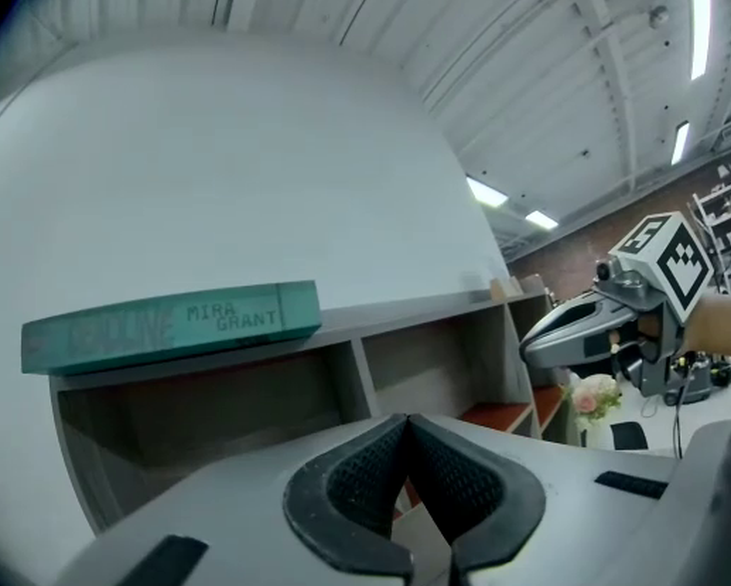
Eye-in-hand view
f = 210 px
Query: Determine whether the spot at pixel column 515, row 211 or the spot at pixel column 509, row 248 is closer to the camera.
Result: The spot at pixel column 515, row 211, by the look of it.
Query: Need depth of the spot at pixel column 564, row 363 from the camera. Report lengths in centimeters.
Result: Depth: 13.2 centimeters.
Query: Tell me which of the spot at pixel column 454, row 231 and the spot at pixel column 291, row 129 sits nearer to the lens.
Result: the spot at pixel column 291, row 129
